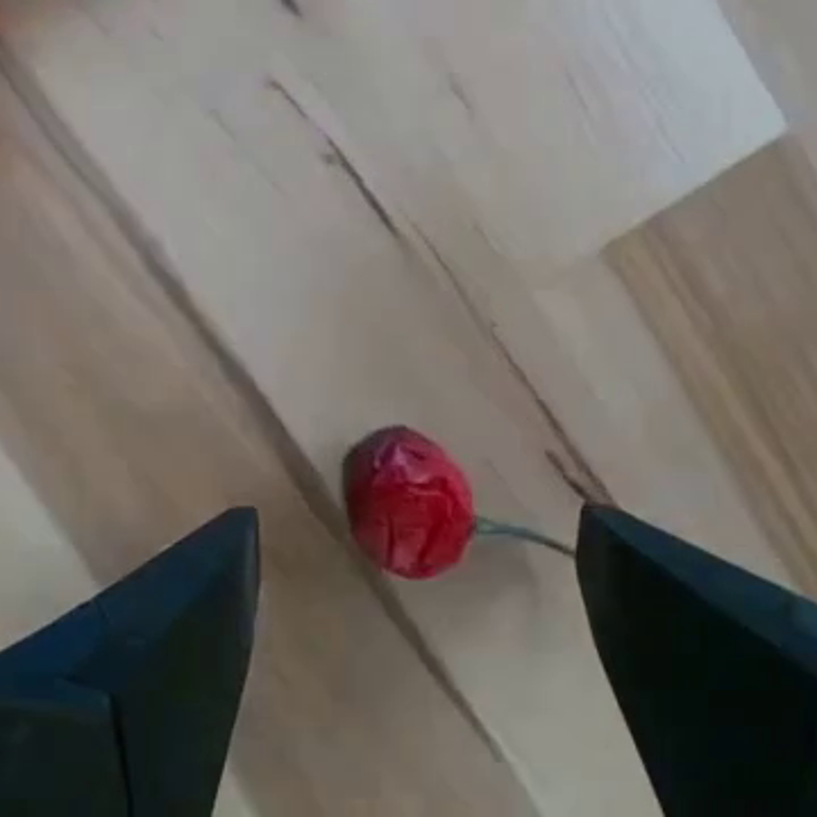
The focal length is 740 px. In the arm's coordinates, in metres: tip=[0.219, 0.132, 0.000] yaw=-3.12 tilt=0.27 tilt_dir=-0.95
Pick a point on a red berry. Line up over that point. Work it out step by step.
Red berry: at (407, 489)
Spot straight below the gripper: (427, 536)
Gap right in the picture ≈ -0.003 m
Gap up in the picture ≈ 0.008 m
Picture right, in the arm's axes = (cos(yaw), sin(yaw)) = (cos(-3.12), sin(-3.12)) = (-1.000, -0.022)
Picture up, in the arm's axes = (-sin(yaw), cos(yaw)) = (0.022, -1.000)
Move = gap right × picture right + gap up × picture up = -0.003 × (-1.000, -0.022) + 0.008 × (0.022, -1.000) = (0.003, -0.008) m
Target = tip + move = (0.219, 0.132) + (0.003, -0.008) = (0.222, 0.124) m
Length of the move = √(0.003² + (-0.008)²) = 0.009 m
Lined up before the move (within 0.02 m)? 0.009 < 0.02, so yes
